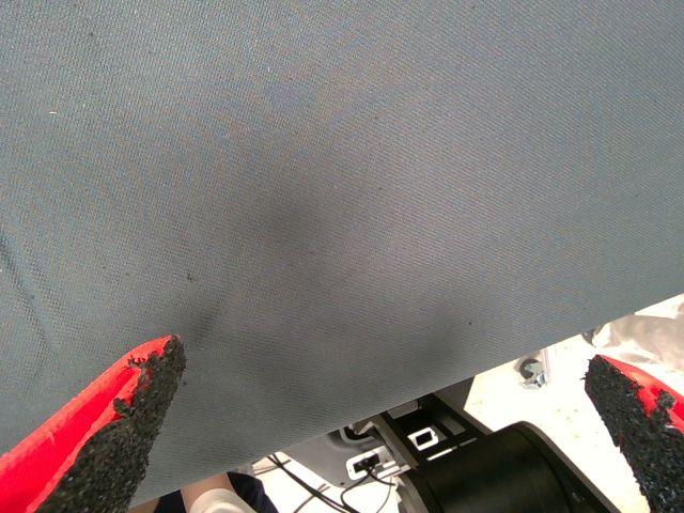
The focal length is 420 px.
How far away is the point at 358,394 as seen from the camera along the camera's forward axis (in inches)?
6.61

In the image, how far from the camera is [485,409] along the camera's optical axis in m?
1.268

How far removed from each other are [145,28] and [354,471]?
93.2 centimetres

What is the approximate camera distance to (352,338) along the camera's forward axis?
0.524 ft

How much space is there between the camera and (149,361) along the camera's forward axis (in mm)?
83

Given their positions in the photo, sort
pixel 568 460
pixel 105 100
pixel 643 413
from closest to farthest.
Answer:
1. pixel 643 413
2. pixel 105 100
3. pixel 568 460

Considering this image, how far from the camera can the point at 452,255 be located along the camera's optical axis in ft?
0.536

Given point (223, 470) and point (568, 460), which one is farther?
point (568, 460)

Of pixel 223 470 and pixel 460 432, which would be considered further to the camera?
pixel 460 432

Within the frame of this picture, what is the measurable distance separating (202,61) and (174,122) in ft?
0.063

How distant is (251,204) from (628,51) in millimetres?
157

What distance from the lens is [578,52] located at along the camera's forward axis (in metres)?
0.155

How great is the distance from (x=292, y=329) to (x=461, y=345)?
7.4 centimetres

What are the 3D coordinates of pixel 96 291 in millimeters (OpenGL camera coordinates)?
(-78, -9, -128)

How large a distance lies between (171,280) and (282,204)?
1.71 inches

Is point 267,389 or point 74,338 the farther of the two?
point 267,389

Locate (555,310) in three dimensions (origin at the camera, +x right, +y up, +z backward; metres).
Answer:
(0.093, -0.023, -0.187)

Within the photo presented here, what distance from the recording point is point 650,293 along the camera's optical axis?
20.1cm

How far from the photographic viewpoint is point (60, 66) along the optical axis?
110 mm

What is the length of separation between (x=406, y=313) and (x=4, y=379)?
0.444ft

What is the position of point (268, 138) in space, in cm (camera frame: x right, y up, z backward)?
(-2.5, 3.8, -13.1)

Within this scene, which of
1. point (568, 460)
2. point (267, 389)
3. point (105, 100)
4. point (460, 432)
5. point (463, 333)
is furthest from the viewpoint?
point (460, 432)

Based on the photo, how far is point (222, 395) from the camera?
15.0cm
